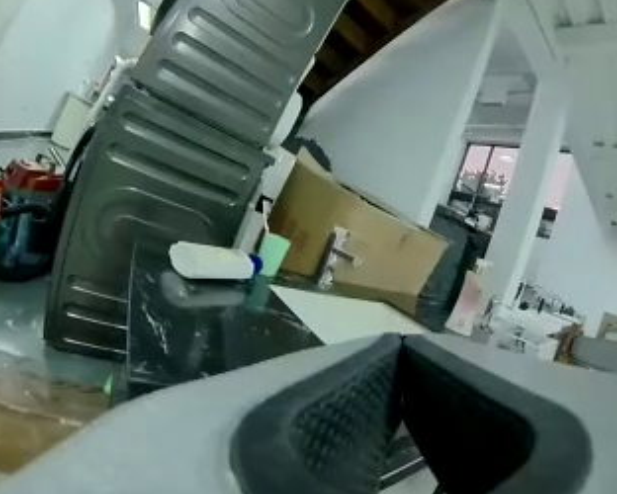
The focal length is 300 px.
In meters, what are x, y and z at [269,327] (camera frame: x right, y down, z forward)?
(-0.063, 0.126, 0.491)

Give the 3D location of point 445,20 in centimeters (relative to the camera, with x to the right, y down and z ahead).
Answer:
(88.4, -158.7, 154.9)

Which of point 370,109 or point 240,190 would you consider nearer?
point 240,190

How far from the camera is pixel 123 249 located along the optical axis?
560 mm

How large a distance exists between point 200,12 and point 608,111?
3.404 meters

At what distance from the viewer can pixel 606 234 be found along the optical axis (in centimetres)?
421.0

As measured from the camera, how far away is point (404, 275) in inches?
44.65

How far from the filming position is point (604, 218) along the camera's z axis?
3.818 m

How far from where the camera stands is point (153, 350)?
31.9cm

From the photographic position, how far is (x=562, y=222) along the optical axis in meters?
4.745

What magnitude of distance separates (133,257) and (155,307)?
171 mm

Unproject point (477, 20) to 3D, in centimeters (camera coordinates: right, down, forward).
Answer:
(99.1, -142.0, 131.6)

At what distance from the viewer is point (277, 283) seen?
2.445 feet

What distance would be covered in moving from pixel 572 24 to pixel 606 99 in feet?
3.339

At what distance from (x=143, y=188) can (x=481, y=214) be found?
531.8cm

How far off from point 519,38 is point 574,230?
17.488 feet

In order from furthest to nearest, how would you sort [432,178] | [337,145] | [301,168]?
[337,145], [432,178], [301,168]

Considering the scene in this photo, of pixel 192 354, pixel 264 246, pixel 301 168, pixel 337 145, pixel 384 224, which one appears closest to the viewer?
pixel 192 354

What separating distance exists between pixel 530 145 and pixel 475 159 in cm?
376.6

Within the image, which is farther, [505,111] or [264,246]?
[505,111]

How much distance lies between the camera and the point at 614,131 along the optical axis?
6.304 ft

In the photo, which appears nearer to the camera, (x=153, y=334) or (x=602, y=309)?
(x=153, y=334)

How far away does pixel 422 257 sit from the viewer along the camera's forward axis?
1.132 meters
